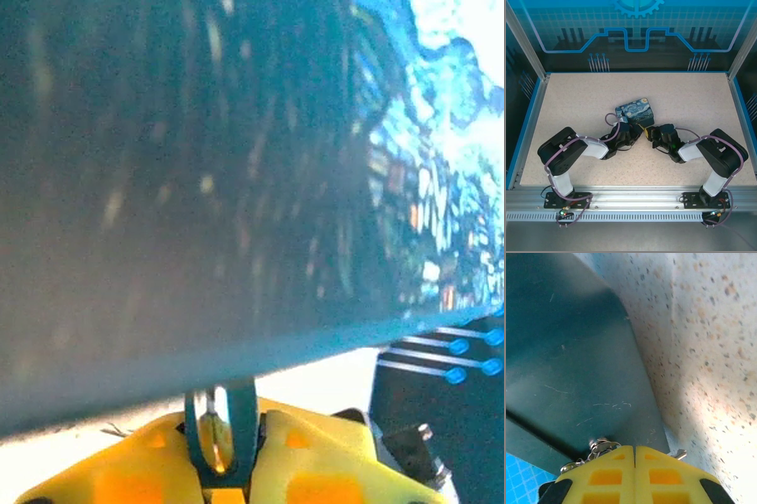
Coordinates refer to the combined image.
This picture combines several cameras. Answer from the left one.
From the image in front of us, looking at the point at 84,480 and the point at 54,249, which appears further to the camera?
the point at 84,480

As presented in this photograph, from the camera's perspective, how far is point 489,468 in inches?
22.77

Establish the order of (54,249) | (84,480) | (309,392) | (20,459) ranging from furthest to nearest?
(309,392) > (20,459) > (84,480) > (54,249)

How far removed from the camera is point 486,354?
622 mm

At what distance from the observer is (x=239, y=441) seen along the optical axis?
0.228ft

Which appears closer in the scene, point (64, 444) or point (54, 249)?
point (54, 249)

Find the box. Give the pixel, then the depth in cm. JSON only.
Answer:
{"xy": [134, 152], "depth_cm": 4.4}

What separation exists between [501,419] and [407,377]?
0.376 ft

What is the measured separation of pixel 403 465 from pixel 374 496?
0.135 meters

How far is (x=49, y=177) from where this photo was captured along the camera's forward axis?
4.0 cm

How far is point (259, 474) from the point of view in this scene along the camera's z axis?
0.068m

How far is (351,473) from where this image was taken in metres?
0.069

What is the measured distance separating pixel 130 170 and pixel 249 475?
0.154ft

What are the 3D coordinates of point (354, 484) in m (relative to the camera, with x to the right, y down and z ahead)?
(0.014, 0.032, 0.067)

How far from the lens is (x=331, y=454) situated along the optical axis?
75mm

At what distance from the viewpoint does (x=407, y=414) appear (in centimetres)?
63.1

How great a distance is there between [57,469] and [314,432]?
3.55 inches

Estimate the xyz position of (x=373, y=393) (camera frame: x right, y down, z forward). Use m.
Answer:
(0.161, 0.188, 0.655)
